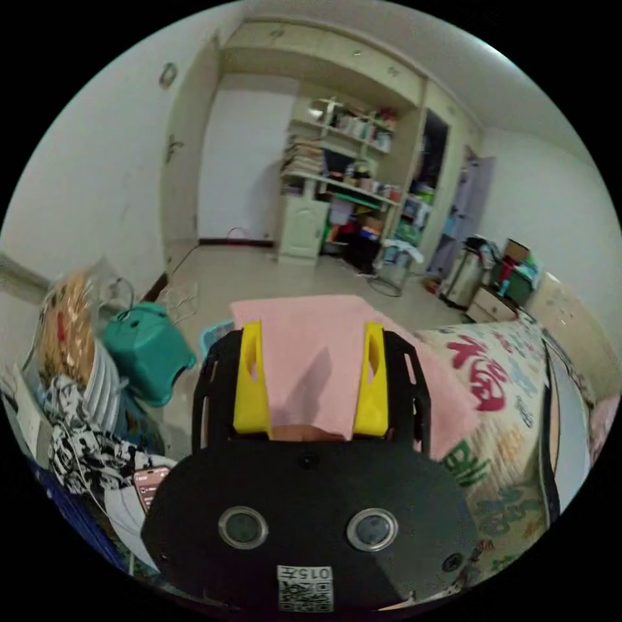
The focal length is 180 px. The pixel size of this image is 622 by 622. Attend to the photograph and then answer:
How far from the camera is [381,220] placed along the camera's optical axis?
8.219 feet

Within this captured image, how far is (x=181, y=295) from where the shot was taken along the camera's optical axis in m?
1.541

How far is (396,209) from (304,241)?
150.4 cm

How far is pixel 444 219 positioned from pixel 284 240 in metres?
2.824

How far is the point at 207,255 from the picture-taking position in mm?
2366

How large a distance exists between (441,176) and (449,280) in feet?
5.875

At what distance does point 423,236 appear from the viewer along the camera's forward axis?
100.63 inches

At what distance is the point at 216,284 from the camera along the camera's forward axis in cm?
179.8

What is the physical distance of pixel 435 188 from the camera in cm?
211.2

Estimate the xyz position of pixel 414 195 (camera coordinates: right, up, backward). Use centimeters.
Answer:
(162.8, 196.3, -226.5)

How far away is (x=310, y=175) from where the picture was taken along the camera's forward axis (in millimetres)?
1781

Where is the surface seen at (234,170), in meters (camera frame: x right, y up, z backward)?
(-1.159, 2.164, -2.013)

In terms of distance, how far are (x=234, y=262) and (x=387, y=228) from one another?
231.1cm

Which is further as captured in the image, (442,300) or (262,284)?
(442,300)

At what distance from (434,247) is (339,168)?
7.157ft

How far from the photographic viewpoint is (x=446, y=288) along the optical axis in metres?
2.688

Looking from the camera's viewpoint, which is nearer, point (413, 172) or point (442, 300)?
point (413, 172)

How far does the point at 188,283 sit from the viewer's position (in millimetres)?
1714

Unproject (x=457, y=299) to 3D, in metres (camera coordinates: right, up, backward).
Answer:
(2.434, 0.306, -2.486)

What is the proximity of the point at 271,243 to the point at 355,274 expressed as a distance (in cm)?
146.9
